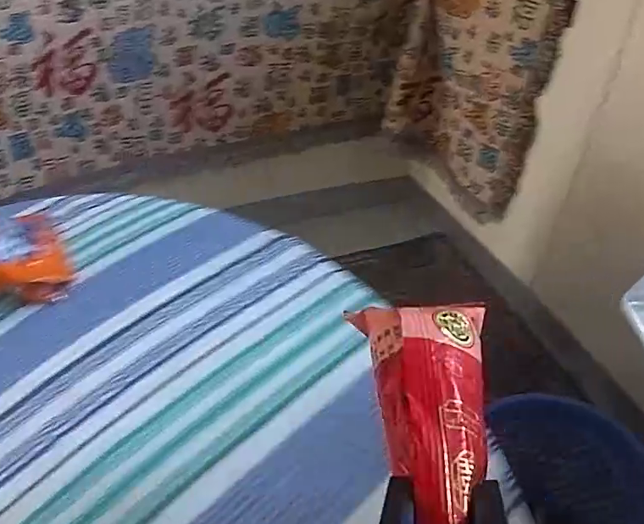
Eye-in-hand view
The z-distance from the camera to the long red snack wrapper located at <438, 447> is 11 centimeters.
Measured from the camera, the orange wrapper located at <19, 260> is 32 centimeters away.
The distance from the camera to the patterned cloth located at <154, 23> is 80 centimeters.
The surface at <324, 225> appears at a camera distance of 126 centimeters.
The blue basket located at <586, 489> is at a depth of 55 centimeters.
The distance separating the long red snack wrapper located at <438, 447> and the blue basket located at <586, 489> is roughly 59 centimeters.
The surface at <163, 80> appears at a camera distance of 87 centimeters.
